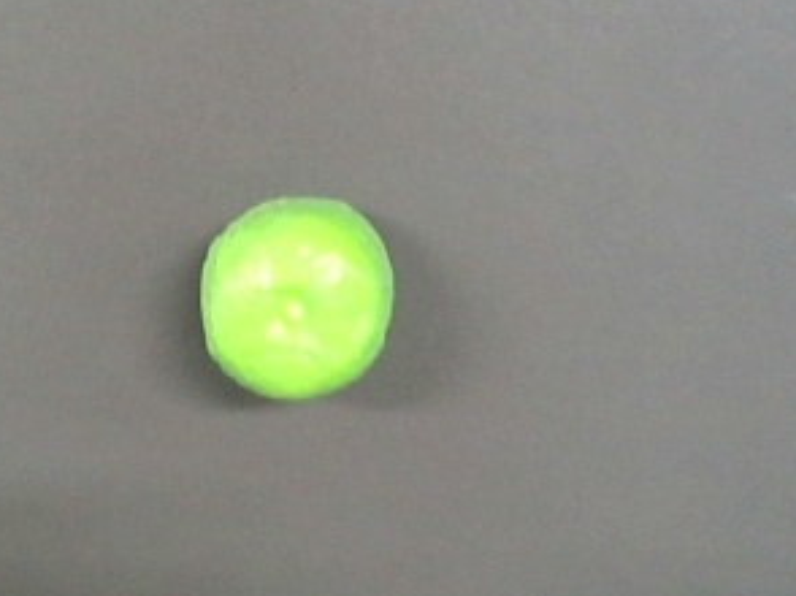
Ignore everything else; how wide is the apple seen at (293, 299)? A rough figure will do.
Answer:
around 70 mm
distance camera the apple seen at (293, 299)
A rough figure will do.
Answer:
around 361 mm
